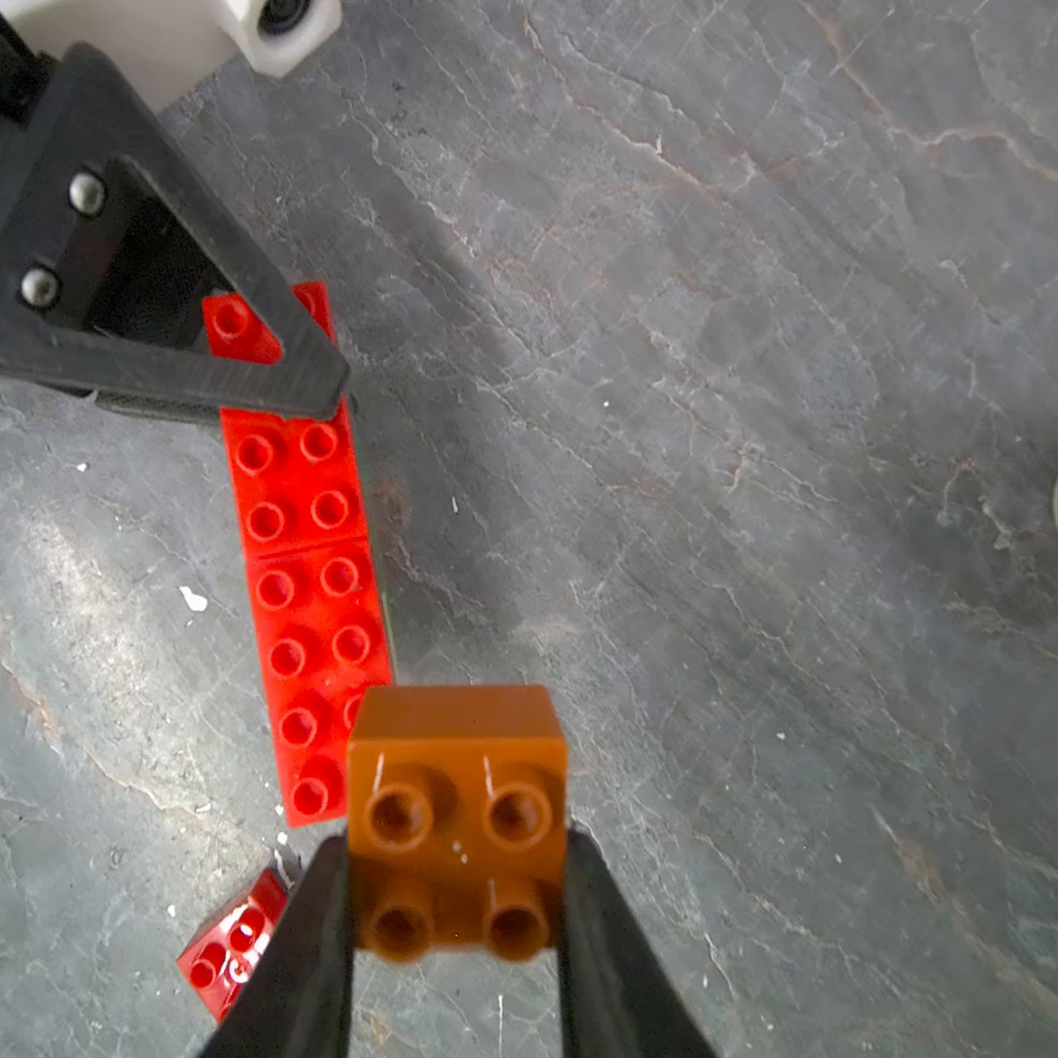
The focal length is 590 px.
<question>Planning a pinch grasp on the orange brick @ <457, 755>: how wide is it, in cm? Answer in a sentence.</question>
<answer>From the image, the width of the orange brick @ <457, 755> is estimated at 3.1 cm.</answer>
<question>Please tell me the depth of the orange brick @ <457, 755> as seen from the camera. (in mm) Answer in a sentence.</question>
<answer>The distance from the camera to the orange brick @ <457, 755> is 84 mm.</answer>
